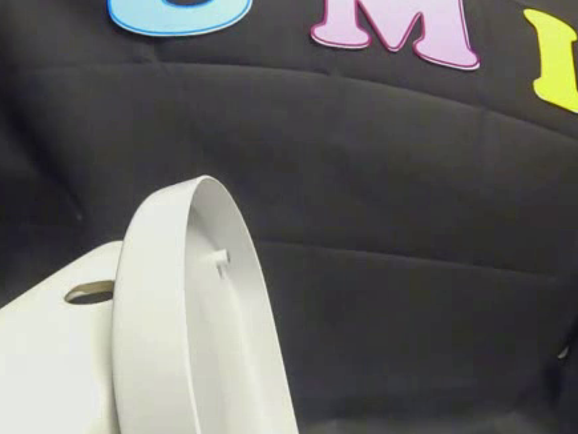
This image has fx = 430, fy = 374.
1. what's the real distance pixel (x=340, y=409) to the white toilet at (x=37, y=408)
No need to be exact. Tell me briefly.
About 40 in apart.
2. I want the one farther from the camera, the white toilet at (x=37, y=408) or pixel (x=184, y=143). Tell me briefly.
That's pixel (x=184, y=143).
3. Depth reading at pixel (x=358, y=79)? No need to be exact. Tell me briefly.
It's 32 in away.
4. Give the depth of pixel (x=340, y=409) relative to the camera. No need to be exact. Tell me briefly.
The camera is 39 in from pixel (x=340, y=409).
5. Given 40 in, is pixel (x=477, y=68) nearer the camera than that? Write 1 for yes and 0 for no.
1
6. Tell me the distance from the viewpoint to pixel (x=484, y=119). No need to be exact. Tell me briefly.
About 33 in.
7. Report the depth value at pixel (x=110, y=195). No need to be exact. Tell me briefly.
That's 32 in.
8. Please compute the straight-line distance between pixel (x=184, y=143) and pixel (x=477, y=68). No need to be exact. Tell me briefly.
About 26 in apart.
